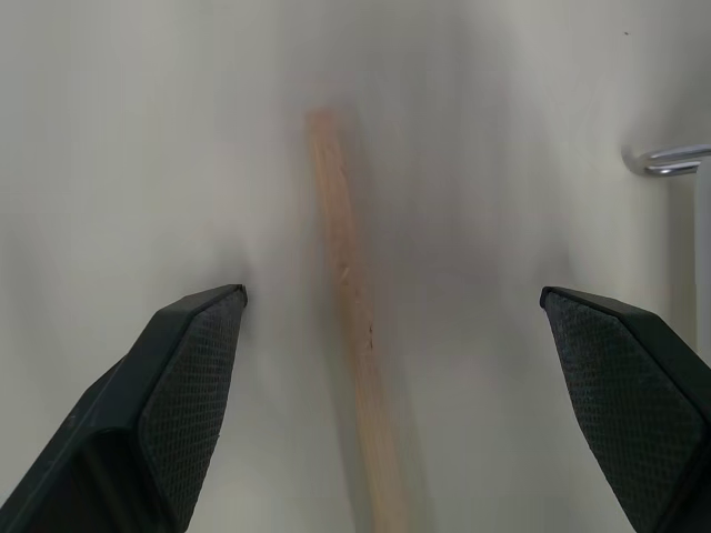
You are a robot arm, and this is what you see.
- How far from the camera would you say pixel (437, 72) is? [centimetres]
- 11.4 cm
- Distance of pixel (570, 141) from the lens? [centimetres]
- 11.5 cm
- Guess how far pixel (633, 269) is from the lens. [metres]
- 0.114 m
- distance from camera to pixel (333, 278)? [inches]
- 4.2 in
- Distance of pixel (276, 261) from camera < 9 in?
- Yes
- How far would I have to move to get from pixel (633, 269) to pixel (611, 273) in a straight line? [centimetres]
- 0.6 cm
